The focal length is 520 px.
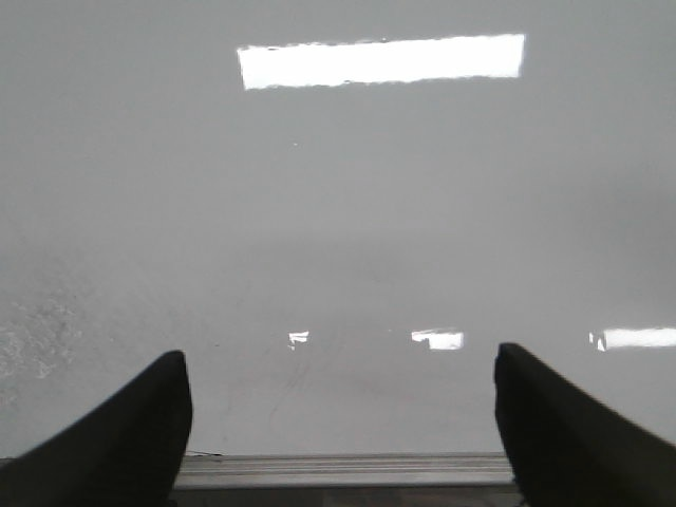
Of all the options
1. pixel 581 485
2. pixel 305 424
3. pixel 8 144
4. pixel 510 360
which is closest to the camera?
pixel 581 485

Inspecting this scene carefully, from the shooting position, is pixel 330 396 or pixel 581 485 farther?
pixel 330 396

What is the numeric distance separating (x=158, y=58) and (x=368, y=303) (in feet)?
0.722

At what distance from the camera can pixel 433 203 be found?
341 millimetres

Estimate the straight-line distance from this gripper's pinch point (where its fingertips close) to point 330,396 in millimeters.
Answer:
225

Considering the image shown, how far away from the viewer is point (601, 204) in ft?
1.099

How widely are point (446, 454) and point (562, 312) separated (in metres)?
0.116

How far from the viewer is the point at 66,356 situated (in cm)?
34.3

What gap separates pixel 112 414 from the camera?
8.5 centimetres

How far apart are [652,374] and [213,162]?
311mm

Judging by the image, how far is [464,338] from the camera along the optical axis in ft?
1.086

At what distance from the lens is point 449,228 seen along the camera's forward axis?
13.33 inches

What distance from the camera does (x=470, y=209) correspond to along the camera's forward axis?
0.339 meters

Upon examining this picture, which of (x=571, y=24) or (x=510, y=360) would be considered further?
(x=571, y=24)

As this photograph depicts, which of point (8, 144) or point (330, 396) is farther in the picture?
point (8, 144)

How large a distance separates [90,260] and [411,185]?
0.220 m

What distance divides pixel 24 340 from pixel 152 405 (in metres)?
0.313

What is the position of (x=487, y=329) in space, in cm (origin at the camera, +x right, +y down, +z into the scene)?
(9.3, 5.5, 33.1)

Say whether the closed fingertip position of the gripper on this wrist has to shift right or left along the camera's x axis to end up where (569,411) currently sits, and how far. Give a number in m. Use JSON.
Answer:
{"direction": "right", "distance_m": 0.037}

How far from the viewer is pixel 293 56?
13.93 inches

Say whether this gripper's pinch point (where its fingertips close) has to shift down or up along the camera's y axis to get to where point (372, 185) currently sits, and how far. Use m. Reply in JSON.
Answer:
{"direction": "up", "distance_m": 0.070}

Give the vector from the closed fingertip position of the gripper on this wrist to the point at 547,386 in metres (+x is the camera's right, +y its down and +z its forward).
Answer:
(0.036, -0.006, -0.024)

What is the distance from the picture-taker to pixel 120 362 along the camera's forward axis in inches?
13.42

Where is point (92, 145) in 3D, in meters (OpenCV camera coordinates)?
(-0.170, -0.066, 0.355)

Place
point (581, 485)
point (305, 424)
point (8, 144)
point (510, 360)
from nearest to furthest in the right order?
point (581, 485) → point (510, 360) → point (305, 424) → point (8, 144)

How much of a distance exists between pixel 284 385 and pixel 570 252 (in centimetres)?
20.2

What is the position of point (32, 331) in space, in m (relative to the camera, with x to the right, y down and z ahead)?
(-0.205, 0.059, 0.346)
